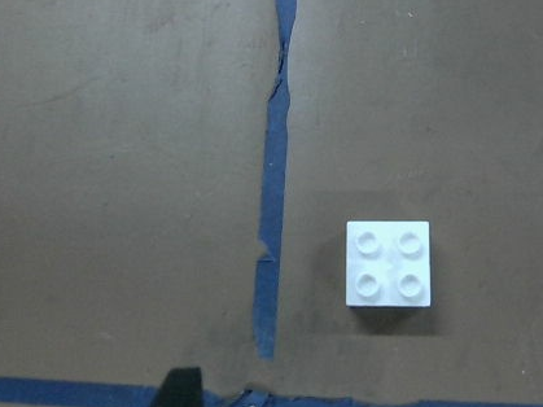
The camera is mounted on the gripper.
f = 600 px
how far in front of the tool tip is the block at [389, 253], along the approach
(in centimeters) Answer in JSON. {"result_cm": 7.1}
